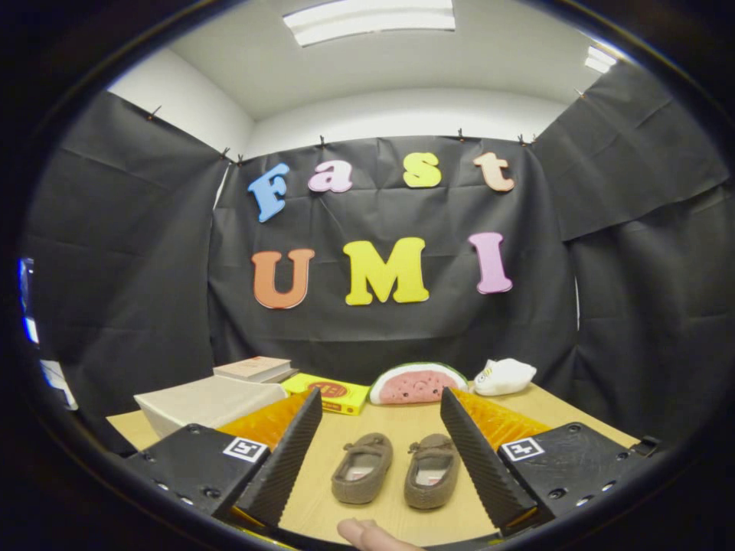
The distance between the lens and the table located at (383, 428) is 49.7 cm.
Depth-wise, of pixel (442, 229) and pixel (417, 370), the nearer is pixel (417, 370).
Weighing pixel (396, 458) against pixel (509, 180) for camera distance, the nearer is pixel (396, 458).
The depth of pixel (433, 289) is 100.7 cm.
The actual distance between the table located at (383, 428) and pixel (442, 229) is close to 92.2 cm.
